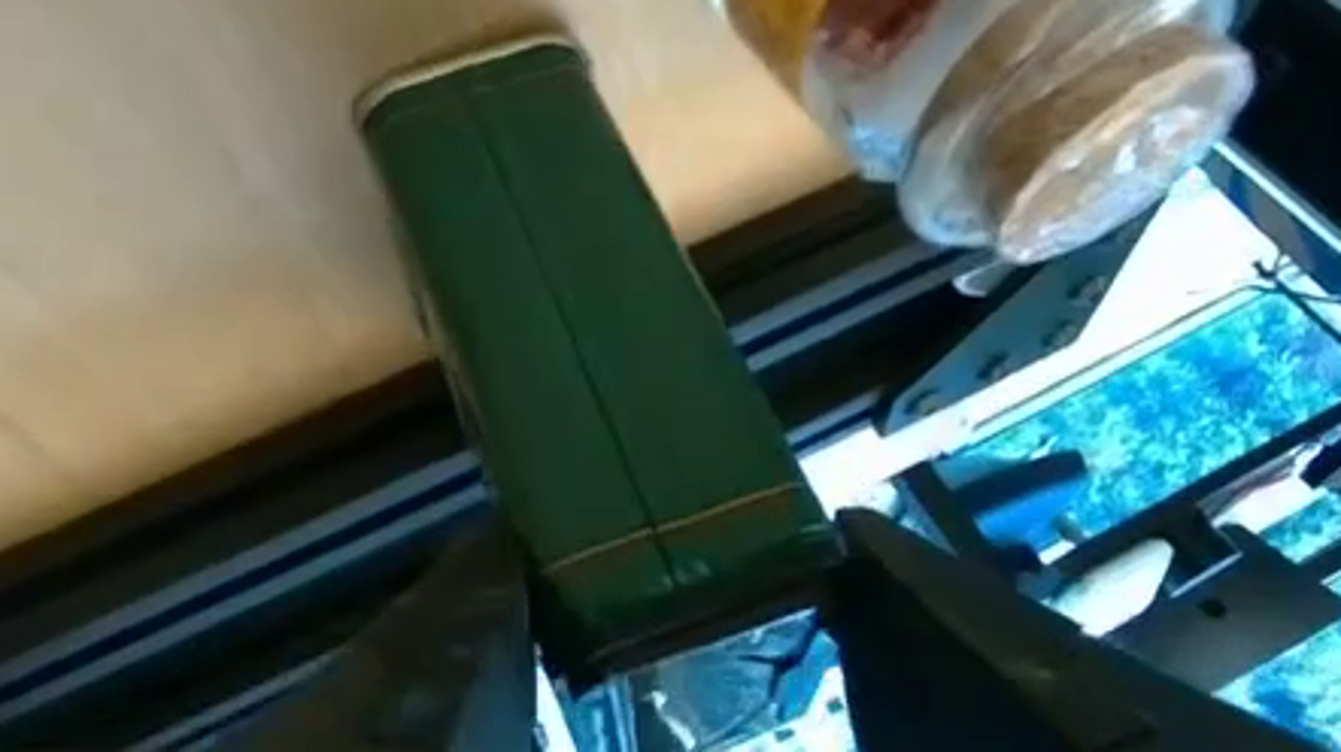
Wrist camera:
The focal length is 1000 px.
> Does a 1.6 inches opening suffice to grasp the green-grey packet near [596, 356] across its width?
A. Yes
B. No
A
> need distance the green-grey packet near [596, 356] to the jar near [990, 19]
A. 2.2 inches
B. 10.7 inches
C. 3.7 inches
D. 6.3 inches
A
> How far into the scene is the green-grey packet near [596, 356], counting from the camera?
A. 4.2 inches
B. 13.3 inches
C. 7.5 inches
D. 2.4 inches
A
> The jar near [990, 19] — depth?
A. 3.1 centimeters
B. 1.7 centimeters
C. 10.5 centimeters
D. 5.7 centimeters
C
